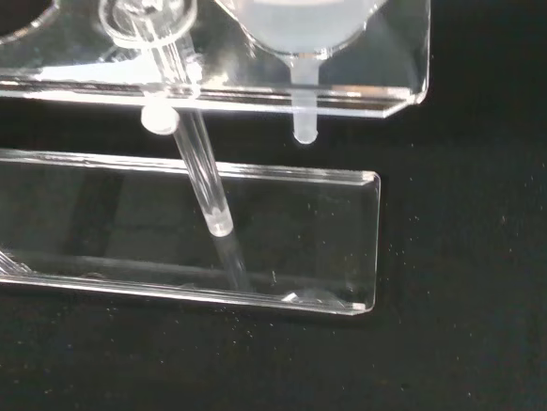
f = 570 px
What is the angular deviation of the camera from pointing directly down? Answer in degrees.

30°.

